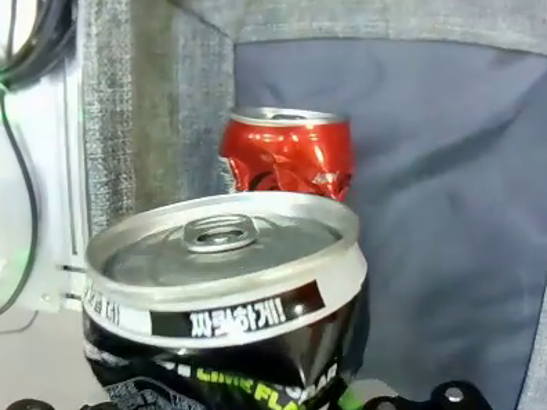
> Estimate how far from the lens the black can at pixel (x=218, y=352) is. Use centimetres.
8.7 centimetres
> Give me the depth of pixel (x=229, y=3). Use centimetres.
21.6 centimetres
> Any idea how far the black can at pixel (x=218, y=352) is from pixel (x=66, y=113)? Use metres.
0.388 metres
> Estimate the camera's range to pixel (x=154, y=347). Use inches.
3.5 inches
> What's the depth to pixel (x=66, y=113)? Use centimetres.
41.7 centimetres
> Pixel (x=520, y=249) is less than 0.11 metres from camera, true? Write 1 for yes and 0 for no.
0
